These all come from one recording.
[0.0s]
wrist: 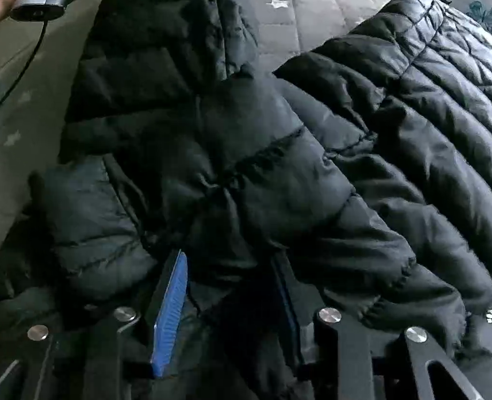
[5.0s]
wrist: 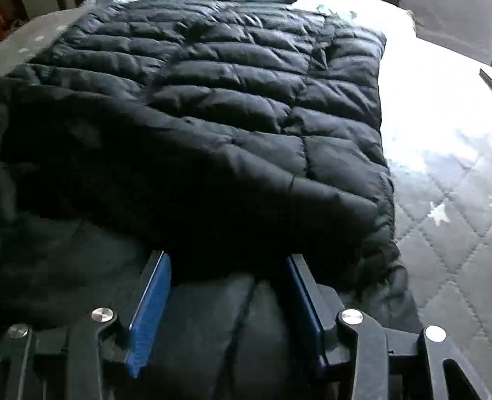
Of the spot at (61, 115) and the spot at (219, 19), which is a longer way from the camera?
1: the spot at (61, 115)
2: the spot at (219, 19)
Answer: 2
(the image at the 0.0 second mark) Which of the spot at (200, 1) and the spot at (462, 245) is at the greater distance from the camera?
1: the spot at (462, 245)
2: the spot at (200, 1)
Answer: 2
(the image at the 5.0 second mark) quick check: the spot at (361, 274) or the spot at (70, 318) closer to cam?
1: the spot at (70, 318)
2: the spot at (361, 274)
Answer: 1
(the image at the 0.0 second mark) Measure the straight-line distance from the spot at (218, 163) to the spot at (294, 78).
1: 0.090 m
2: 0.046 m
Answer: 1
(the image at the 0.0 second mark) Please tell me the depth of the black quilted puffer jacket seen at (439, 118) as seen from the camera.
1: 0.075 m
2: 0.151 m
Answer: 2
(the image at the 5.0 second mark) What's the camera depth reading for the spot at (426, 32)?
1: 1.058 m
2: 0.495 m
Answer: 1
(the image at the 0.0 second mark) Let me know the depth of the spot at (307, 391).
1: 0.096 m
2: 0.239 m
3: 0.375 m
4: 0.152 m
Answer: 1
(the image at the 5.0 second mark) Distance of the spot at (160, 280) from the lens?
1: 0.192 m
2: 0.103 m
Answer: 2
